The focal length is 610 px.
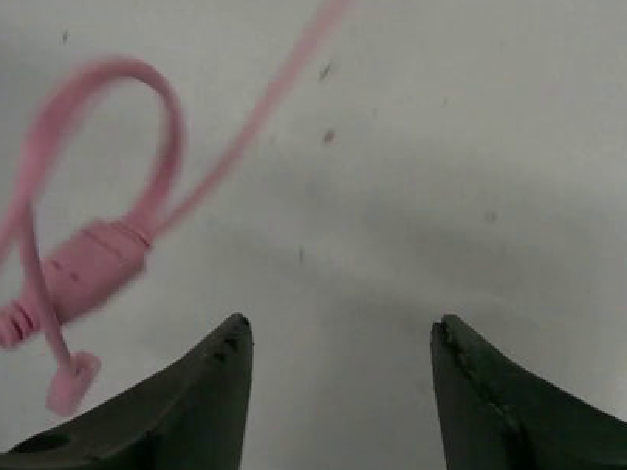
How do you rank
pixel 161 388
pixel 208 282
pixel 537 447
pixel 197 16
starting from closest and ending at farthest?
pixel 537 447 → pixel 161 388 → pixel 208 282 → pixel 197 16

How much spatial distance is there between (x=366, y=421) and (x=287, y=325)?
0.046 m

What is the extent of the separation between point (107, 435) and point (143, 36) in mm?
240

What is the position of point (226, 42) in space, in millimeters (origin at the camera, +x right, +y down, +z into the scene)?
(-37, -82, 262)

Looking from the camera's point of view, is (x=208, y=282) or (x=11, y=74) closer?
(x=208, y=282)

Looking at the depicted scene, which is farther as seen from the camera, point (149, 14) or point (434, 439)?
point (149, 14)

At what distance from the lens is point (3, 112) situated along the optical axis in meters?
0.315

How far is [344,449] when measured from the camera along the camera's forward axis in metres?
0.216

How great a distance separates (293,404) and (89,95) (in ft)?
0.559

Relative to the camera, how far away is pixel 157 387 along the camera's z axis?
99mm

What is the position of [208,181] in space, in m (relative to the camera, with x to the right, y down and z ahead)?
(-0.043, -0.022, 0.257)

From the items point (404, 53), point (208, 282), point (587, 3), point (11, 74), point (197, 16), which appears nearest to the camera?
point (587, 3)

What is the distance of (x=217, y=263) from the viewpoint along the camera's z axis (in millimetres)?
249

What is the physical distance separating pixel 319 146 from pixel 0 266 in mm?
168

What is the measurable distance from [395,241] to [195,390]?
13.3cm

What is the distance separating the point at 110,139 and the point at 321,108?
0.105 meters

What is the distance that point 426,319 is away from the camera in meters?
0.210

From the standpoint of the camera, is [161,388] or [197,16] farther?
[197,16]

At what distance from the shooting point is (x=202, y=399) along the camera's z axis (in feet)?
0.315

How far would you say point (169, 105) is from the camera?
10.55 inches

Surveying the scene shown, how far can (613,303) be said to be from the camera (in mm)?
186

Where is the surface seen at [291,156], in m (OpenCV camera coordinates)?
(-0.008, -0.031, 0.242)

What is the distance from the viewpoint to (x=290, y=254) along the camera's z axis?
0.236m
